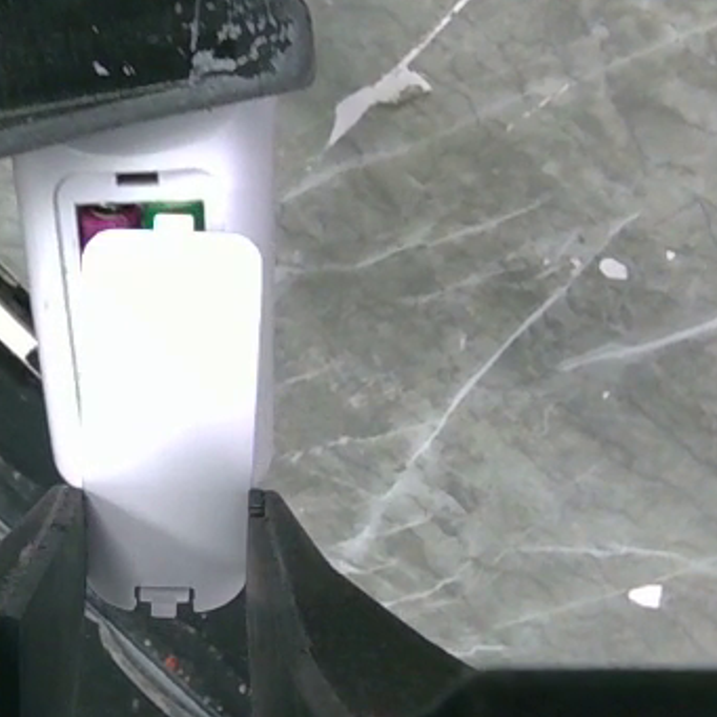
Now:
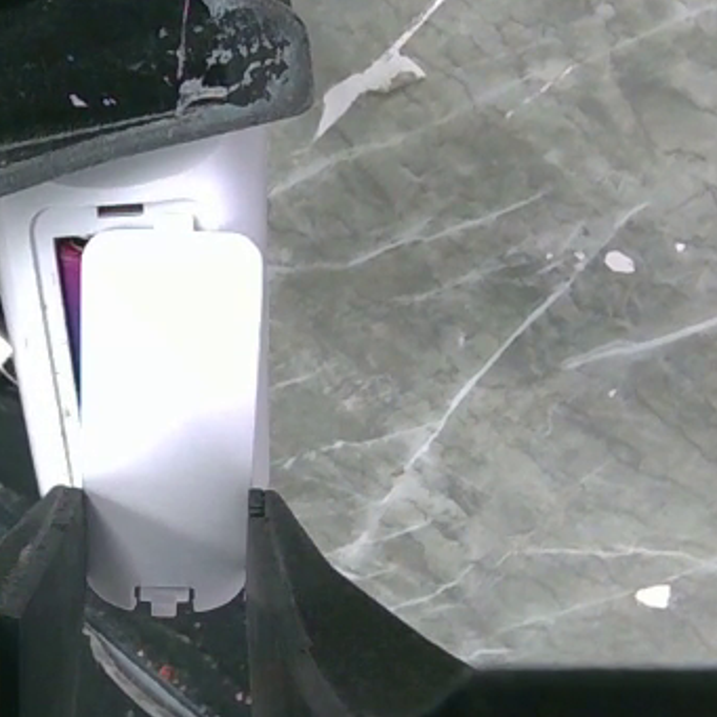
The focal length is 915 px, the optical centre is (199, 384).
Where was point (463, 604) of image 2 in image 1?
[461, 600]
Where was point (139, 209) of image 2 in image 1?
[155, 178]
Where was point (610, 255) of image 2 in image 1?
[605, 262]
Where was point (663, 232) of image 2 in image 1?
[655, 241]
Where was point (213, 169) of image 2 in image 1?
[224, 143]
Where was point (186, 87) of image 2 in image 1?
[198, 59]
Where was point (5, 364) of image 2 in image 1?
[28, 356]
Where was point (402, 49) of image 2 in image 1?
[410, 64]
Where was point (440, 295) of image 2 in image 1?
[442, 297]
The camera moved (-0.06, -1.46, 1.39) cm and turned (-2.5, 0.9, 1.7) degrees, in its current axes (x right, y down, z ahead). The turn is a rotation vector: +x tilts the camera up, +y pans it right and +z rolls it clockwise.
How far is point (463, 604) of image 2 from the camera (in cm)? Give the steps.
Match in image 1: (461, 600)
Lens distortion: small
Without the rotation = (461, 600) rotated by (2.5, -0.9, -1.7) degrees = (449, 550)
Shift in y = 550 - 604 = -54 px
Pixels from centre = 550 - 384 = 166 px
Depth = (focal length * move down - pixels from centre * move ahead) / shift = (915 * (-1.46) - 166 * 1.39) / (-54) = (-1335.9 - 230.74) / (-54) = -1566.64 / (-54) = 29.0 cm
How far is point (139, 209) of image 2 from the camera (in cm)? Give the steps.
Match in image 1: (155, 178)
Lens distortion: small
Without the rotation = (155, 178) rotated by (2.5, -0.9, -1.7) degrees = (133, 137)
Shift in y = 137 - 209 = -72 px
Pixels from centre = 137 - 384 = -247 px
Depth = (focal length * move down - pixels from centre * move ahead) / shift = (915 * (-1.46) - (-247) * 1.39) / (-72) = (-1335.9 - (-343.33)) / (-72) = -992.57 / (-72) = 13.8 cm
